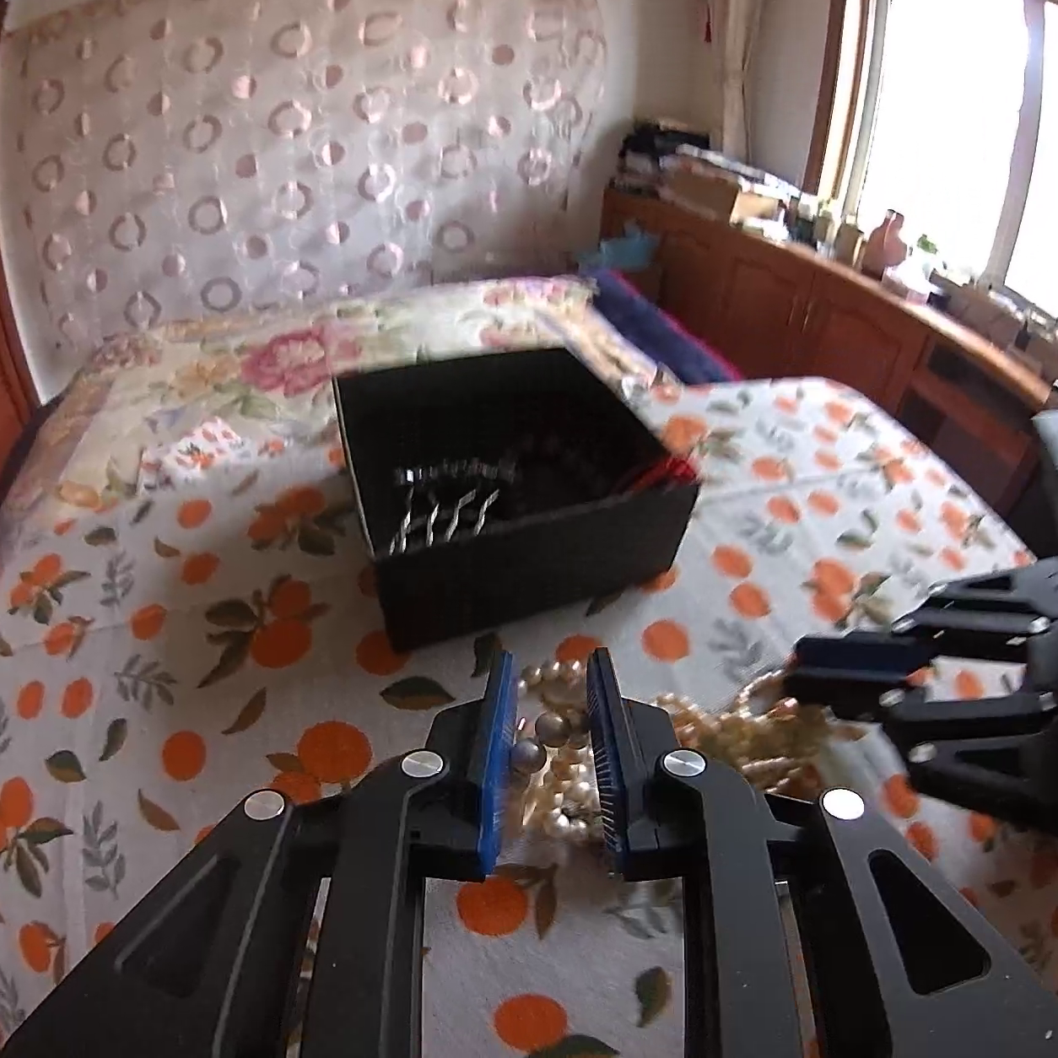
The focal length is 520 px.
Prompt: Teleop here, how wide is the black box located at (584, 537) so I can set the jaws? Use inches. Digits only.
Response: 5.5

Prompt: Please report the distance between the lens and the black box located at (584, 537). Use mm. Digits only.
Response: 188

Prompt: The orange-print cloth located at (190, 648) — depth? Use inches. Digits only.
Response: 7.0

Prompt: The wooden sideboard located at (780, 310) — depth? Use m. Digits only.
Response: 1.376

